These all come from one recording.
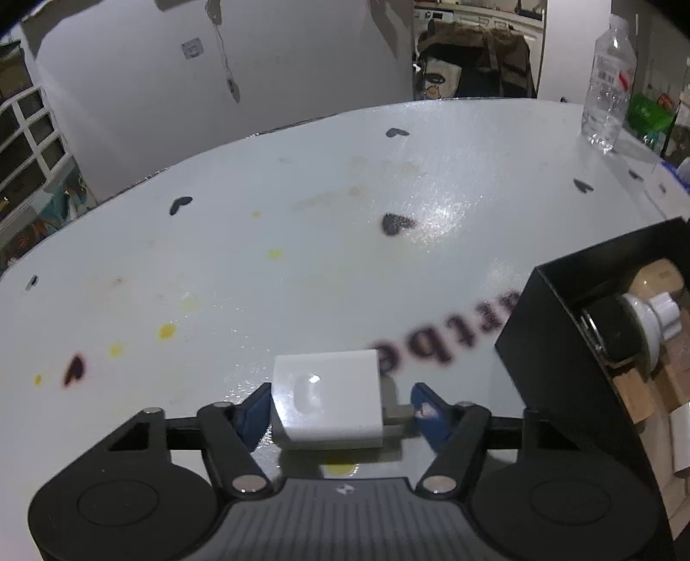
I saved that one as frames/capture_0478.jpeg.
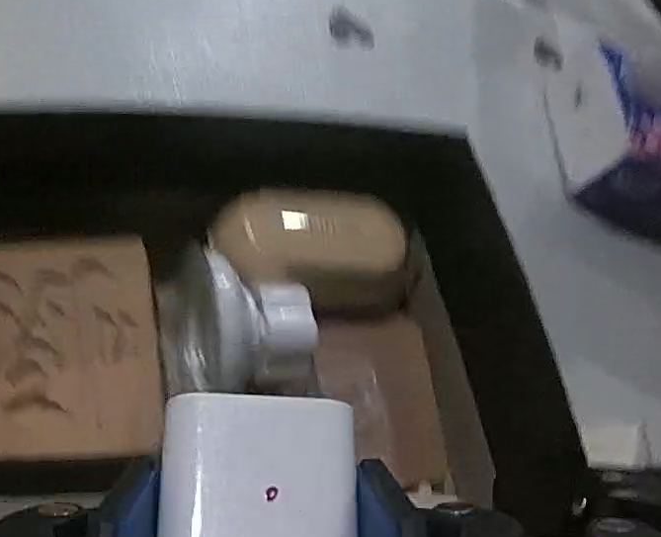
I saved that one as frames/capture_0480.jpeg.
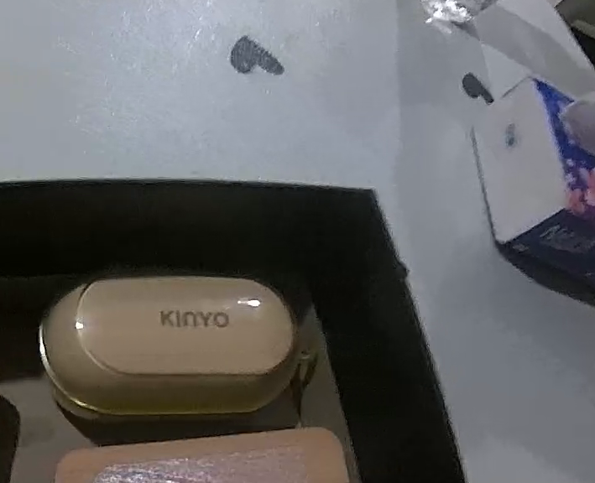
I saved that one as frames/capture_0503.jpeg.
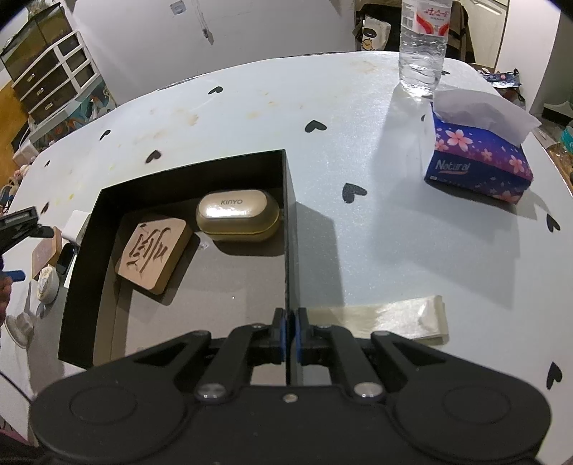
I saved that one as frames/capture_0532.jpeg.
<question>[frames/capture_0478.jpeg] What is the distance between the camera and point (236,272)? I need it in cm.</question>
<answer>22.5</answer>
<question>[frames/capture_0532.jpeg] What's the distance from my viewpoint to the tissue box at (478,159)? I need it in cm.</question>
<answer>18.9</answer>
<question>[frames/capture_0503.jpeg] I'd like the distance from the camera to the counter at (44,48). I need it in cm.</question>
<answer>23.3</answer>
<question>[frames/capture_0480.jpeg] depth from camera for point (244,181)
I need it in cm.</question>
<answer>25.0</answer>
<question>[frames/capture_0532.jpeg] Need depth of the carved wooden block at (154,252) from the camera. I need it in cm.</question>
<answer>22.5</answer>
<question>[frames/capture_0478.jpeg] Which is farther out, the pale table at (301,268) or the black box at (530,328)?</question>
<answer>pale table</answer>
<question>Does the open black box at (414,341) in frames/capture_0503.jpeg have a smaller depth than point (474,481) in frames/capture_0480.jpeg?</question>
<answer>Yes</answer>
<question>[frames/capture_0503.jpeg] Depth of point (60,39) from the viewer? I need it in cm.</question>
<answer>23.9</answer>
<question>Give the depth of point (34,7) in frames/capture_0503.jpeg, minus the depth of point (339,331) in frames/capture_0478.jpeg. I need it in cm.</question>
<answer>5.2</answer>
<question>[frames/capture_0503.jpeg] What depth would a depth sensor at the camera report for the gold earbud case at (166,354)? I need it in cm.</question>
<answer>15.3</answer>
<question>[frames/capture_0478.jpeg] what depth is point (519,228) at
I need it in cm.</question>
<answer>22.5</answer>
